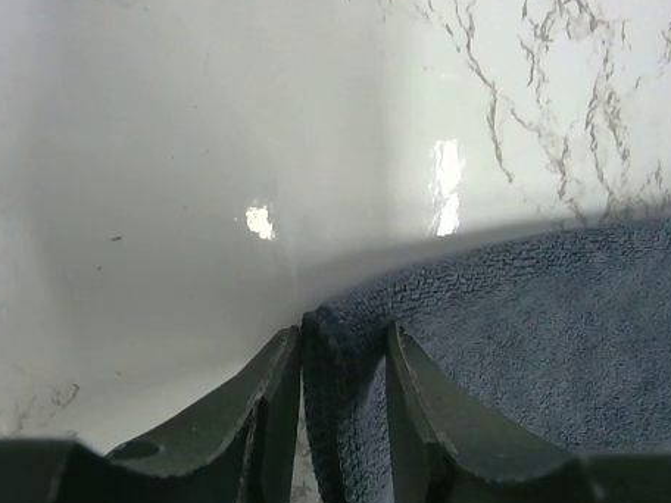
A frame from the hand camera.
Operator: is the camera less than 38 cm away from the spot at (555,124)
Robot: yes
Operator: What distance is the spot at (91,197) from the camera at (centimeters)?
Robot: 12.6 cm
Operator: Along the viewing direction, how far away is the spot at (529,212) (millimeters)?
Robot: 180 mm
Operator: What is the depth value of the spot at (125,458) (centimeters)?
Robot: 6.8 cm
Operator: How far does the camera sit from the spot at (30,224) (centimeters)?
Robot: 12.2 cm
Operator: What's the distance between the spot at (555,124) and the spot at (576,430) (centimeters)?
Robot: 10.9 cm
